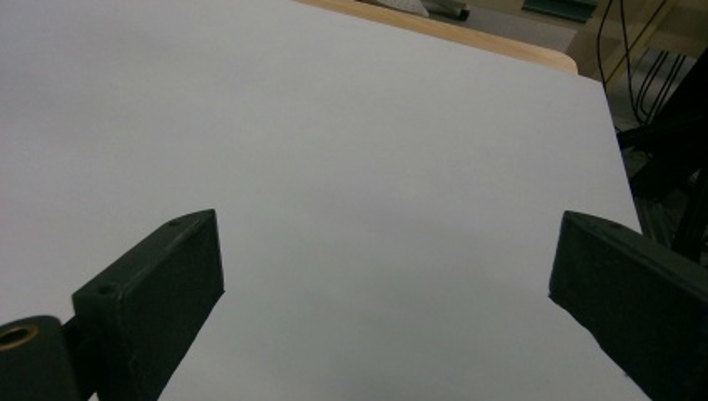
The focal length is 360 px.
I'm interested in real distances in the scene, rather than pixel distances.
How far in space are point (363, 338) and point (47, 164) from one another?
19.9 centimetres

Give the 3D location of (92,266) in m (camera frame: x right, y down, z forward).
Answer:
(-0.119, 0.030, 0.165)

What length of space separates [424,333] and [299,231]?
0.258ft

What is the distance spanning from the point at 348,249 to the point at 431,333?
0.06 m

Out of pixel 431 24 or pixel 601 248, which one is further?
pixel 431 24

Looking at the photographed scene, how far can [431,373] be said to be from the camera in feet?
0.49

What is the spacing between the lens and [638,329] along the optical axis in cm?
6.9

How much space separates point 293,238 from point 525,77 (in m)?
0.27

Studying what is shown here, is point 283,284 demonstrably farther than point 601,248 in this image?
Yes

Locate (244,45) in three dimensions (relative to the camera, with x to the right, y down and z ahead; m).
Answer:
(-0.094, -0.133, 0.313)

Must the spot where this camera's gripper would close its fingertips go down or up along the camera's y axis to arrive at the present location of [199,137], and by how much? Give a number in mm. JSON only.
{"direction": "up", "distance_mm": 46}

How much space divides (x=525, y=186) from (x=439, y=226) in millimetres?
71

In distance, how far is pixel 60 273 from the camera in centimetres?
16.1

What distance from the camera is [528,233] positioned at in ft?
0.67

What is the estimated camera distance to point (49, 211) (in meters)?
0.18

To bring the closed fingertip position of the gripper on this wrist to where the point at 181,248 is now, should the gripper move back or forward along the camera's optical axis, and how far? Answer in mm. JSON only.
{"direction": "back", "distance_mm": 40}

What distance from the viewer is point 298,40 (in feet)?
1.08

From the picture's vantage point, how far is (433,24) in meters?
0.43

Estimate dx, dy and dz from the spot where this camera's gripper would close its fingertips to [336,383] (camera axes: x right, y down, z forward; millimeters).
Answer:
(-15, 66, 30)

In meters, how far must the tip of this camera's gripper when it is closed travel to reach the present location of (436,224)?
0.10

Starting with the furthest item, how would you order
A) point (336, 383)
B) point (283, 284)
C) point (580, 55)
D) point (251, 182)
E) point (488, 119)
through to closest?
point (580, 55)
point (488, 119)
point (251, 182)
point (283, 284)
point (336, 383)

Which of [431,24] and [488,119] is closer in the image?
[488,119]

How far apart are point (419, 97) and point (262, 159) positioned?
0.14 meters

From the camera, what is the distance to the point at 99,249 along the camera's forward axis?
171 millimetres

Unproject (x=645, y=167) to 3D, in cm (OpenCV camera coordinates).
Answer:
(85.4, -9.4, 105.4)

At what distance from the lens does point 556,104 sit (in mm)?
300

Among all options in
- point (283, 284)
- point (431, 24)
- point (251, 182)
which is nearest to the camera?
point (283, 284)
